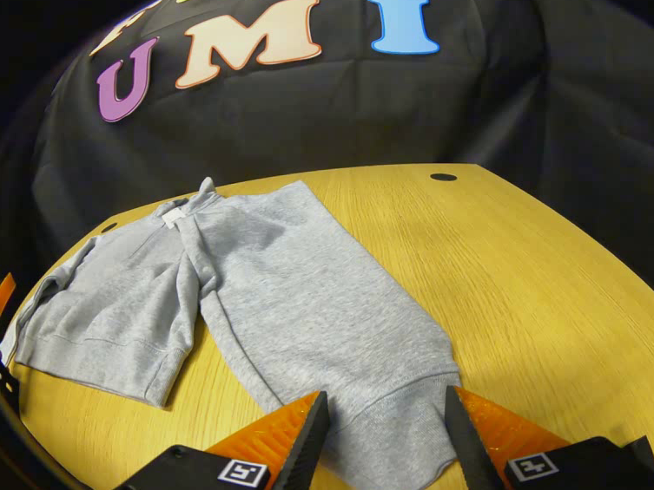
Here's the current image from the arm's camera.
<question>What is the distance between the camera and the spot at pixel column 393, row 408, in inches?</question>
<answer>4.9 in</answer>
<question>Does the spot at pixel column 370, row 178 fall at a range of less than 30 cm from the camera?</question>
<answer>no</answer>
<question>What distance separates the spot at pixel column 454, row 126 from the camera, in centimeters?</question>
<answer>59.6 cm</answer>
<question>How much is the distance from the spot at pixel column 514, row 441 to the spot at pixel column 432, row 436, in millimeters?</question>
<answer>57 mm</answer>
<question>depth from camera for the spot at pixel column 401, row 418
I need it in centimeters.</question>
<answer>11.8 cm</answer>
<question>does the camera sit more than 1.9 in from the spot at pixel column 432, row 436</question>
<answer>yes</answer>
